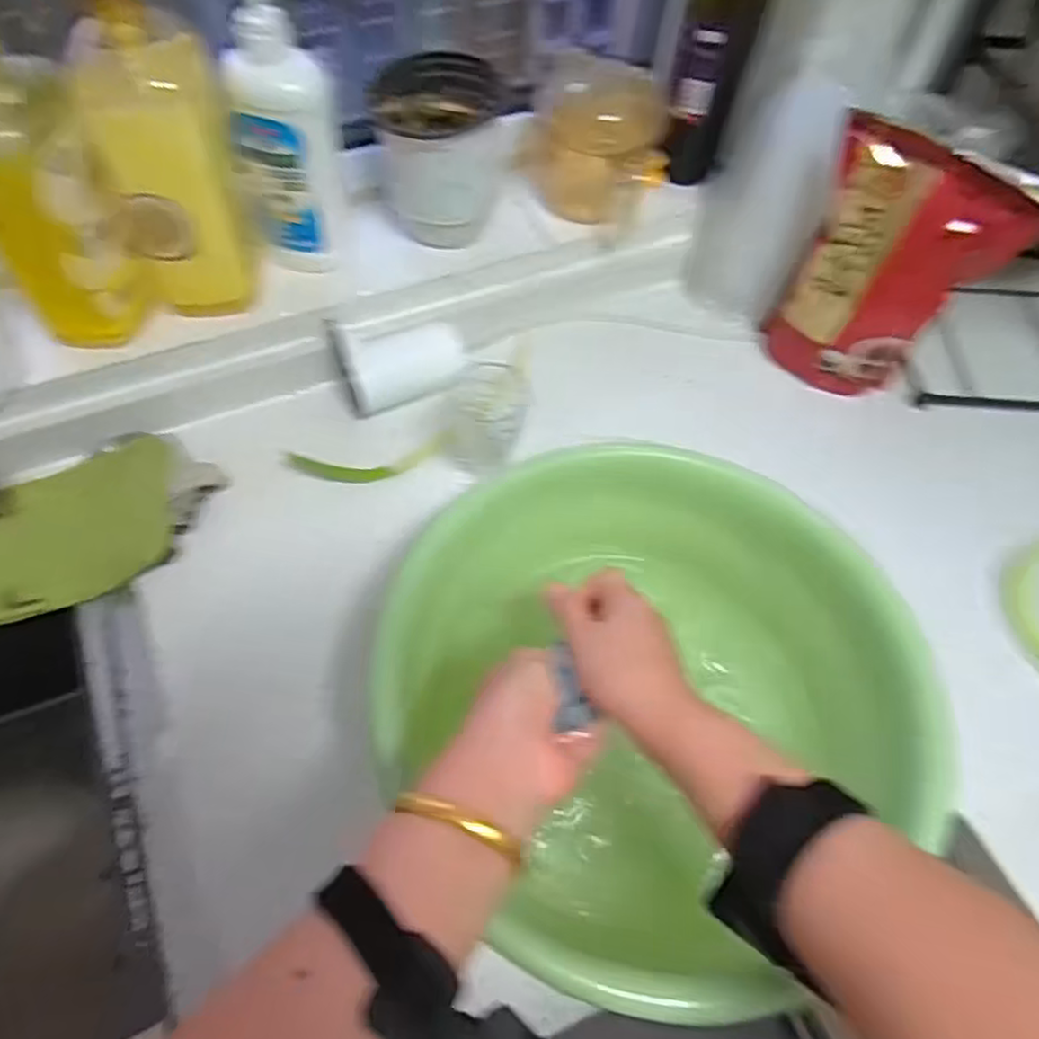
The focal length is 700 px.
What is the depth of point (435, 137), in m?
0.61
